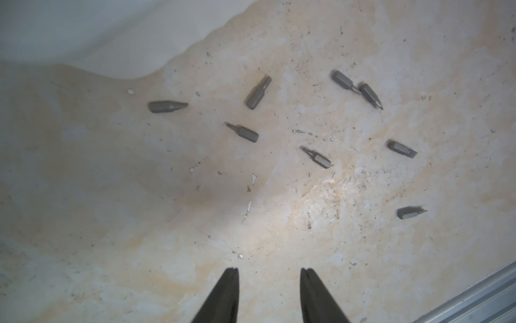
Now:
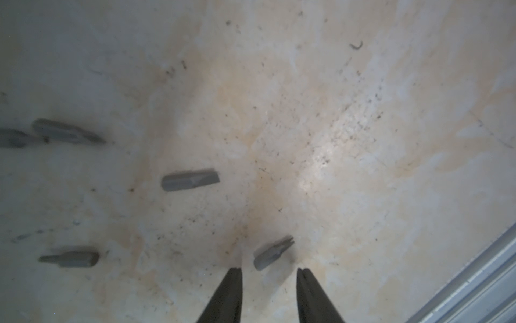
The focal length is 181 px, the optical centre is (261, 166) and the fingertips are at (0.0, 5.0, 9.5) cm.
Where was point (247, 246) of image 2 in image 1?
[398, 202]
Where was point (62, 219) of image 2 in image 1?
[326, 133]
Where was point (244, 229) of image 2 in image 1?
[403, 191]
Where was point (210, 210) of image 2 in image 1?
[395, 171]
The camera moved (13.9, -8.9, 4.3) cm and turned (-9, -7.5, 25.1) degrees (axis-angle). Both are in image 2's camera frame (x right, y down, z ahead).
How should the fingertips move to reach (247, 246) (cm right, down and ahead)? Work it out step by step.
Same point in image 1: (398, 202)
Lens distortion: small
Without the rotation = (398, 202) rotated by (9, 7.5, -25.1) degrees = (437, 102)
Parallax in x = 437 − 247 = 190 px
Pixels from centre = 437 − 261 = 176 px
Depth = (focal length × move right − pixels from centre × move ahead) ÷ parallax = (181 × 13.9 − 176 × 4.3) ÷ 190 = (2515.9 − 756.8) ÷ 190 = 1759.1 ÷ 190 = 9.3 cm
Right of the camera ≈ -0.8 cm
Down from the camera ≈ 3.8 cm
Offset = (right, down, depth) − fingertips = (-0.8, 3.8, 9.3) − (0.0, 5.0, 9.5) = (-0.8, -1.2, -0.2) cm
If I closed now, would that point be between the fingertips? maybe
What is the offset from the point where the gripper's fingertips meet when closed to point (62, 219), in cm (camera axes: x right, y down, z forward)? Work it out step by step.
Same point in image 1: (326, 133)
Lens distortion: small
Without the rotation = (326, 133) rotated by (9, 7.5, -25.1) degrees = (329, 67)
Parallax in x = 329 − 62 = 267 px
Pixels from centre = 329 − 261 = 68 px
Depth = (focal length × move right − pixels from centre × move ahead) ÷ parallax = (181 × 13.9 − 68 × 4.3) ÷ 267 = (2515.9 − 292.4) ÷ 267 = 2223.5 ÷ 267 = 8.3 cm
Right of the camera ≈ -9.2 cm
Down from the camera ≈ 2.2 cm
Offset = (right, down, depth) − fingertips = (-9.2, 2.2, 8.3) − (0.0, 5.0, 9.5) = (-9.2, -2.8, -1.2) cm
If I closed now, would that point be between the fingertips? no
